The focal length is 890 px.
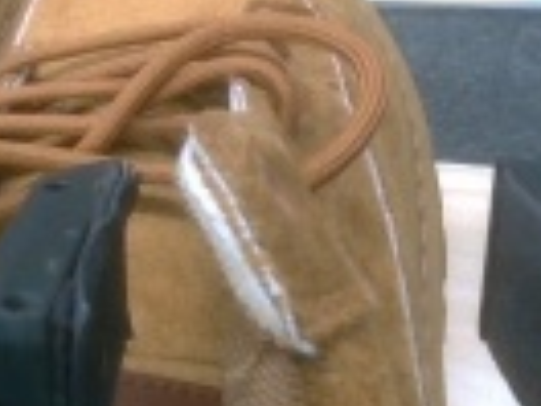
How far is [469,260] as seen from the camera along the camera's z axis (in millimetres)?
420

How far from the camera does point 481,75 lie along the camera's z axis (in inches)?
48.54

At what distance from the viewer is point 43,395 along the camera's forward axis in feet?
0.231

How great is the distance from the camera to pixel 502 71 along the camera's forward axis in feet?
4.037
